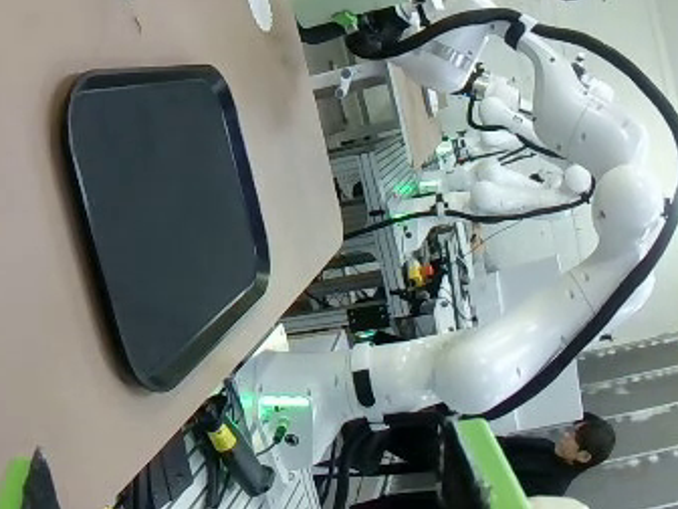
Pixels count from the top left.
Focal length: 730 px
[INFO] the spot at (267,162) depth from viewpoint: 941 mm
[INFO] true distance the spot at (166,491) to the spot at (444,289): 2210 mm
[INFO] the spot at (448,376) range from camera: 1022 mm
[INFO] Euclidean distance the spot at (406,209) to the spot at (448,376): 1548 mm
[INFO] depth at the spot at (166,491): 812 mm
[INFO] viewer distance to the spot at (444,289): 2928 mm
[INFO] distance camera to the spot at (273,402): 1074 mm
